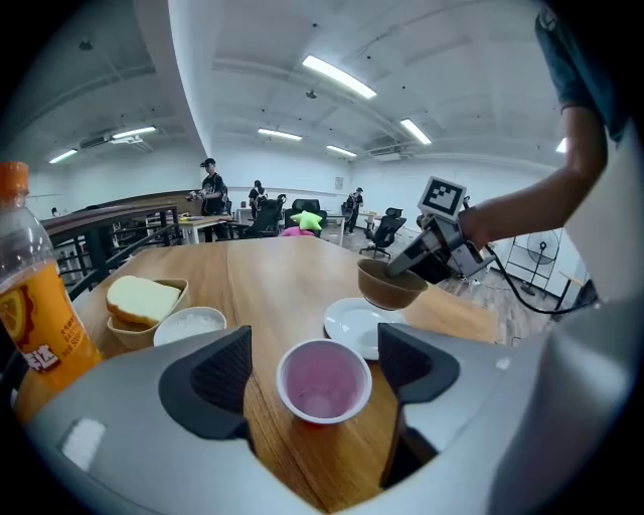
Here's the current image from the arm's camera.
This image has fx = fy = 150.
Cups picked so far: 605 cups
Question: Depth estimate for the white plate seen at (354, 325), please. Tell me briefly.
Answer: Estimated at 0.26 meters.

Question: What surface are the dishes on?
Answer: A wooden table

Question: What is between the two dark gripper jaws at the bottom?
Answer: It is a cup with a pink inside.

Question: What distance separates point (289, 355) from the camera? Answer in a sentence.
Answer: I'd say 0.13 meters.

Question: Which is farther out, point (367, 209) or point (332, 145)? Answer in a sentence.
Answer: My answer is point (367, 209).

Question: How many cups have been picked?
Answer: 605 cups

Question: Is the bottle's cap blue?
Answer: No, it's orange.

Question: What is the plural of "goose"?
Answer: Geese

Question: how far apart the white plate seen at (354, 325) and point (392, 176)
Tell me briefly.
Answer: Somewhere around 6.41 meters.

